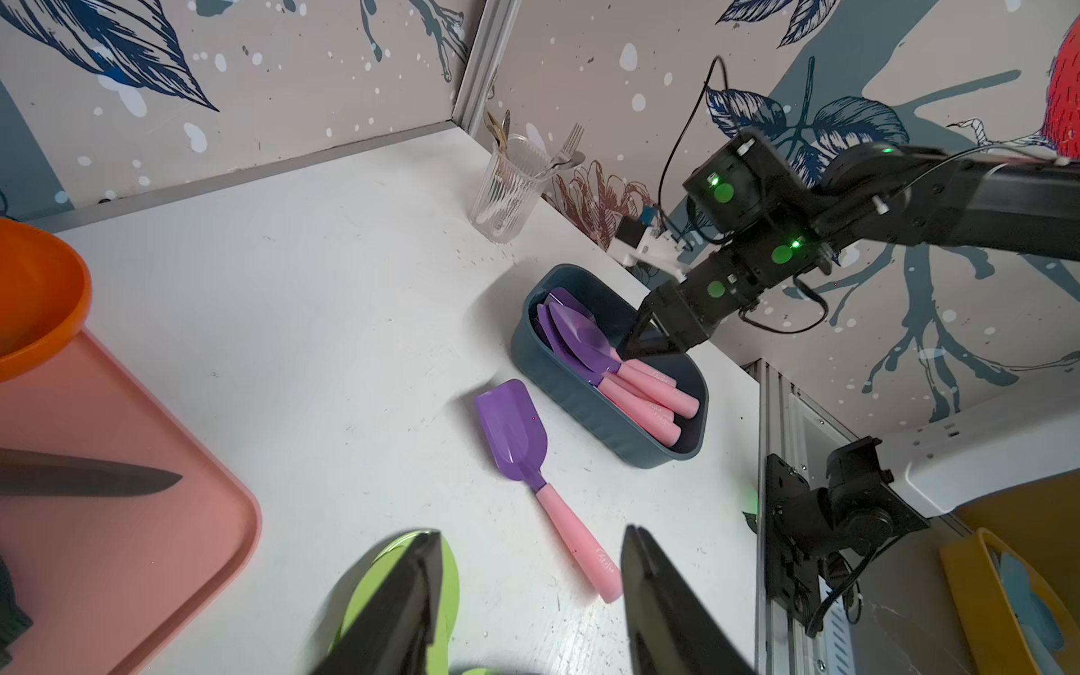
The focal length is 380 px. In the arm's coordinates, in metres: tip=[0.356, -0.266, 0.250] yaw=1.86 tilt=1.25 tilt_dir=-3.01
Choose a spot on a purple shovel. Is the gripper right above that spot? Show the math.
Purple shovel: pixel (512, 425)
Spot straight below the gripper: (384, 643)
Gap right in the image ≈ 0.076 m
Gap up in the image ≈ 0.158 m
Image right, in the arm's axes = (cos(yaw), sin(yaw)) = (cos(1.86), sin(1.86)) = (-0.285, 0.958)
Image up, in the arm's axes = (-sin(yaw), cos(yaw)) = (-0.958, -0.285)
Move = gap right × image right + gap up × image up = 0.076 × (-0.285, 0.958) + 0.158 × (-0.958, -0.285) = (-0.173, 0.028) m
New position = tip + move = (0.356, -0.266) + (-0.173, 0.028) = (0.183, -0.238) m
Length of the move = √((-0.173)² + 0.028²) = 0.175 m
Lined up (within 0.02 m)? 0.175 ≥ 0.02, so no
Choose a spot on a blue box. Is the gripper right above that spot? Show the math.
Blue box: pixel (575, 395)
Spot straight below the gripper: (384, 643)
Gap right in the image ≈ 0.140 m
Gap up in the image ≈ 0.196 m
Image right, in the arm's axes = (cos(yaw), sin(yaw)) = (cos(1.86), sin(1.86)) = (-0.285, 0.958)
Image up, in the arm's axes = (-sin(yaw), cos(yaw)) = (-0.958, -0.285)
Move = gap right × image right + gap up × image up = 0.140 × (-0.285, 0.958) + 0.196 × (-0.958, -0.285) = (-0.228, 0.078) m
New position = tip + move = (0.356, -0.266) + (-0.228, 0.078) = (0.128, -0.188) m
Length of the move = √((-0.228)² + 0.078²) = 0.241 m
Lined up (within 0.02 m)? 0.241 ≥ 0.02, so no
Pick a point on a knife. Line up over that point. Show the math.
Knife: pixel (121, 476)
Spot straight below the gripper: (384, 643)
Gap right in the image ≈ -0.181 m
Gap up in the image ≈ 0.072 m
Image right, in the arm's axes = (cos(yaw), sin(yaw)) = (cos(1.86), sin(1.86)) = (-0.285, 0.958)
Image up, in the arm's axes = (-sin(yaw), cos(yaw)) = (-0.958, -0.285)
Move = gap right × image right + gap up × image up = -0.181 × (-0.285, 0.958) + 0.072 × (-0.958, -0.285) = (-0.017, -0.194) m
New position = tip + move = (0.356, -0.266) + (-0.017, -0.194) = (0.339, -0.460) m
Length of the move = √((-0.017)² + (-0.194)²) = 0.195 m
Lined up before the move (within 0.02 m)? 0.195 ≥ 0.02, so no
